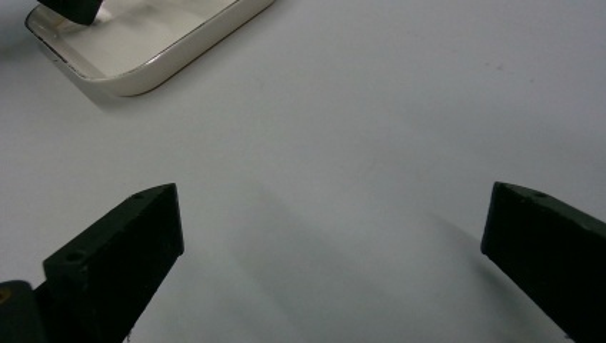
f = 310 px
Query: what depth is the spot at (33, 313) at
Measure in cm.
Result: 4.9 cm
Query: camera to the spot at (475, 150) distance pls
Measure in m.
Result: 0.123 m
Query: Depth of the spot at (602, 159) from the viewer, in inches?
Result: 4.4 in
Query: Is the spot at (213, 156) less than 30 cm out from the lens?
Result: Yes
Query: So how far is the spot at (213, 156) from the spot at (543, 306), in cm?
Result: 12.7 cm
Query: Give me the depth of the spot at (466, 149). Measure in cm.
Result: 12.4 cm
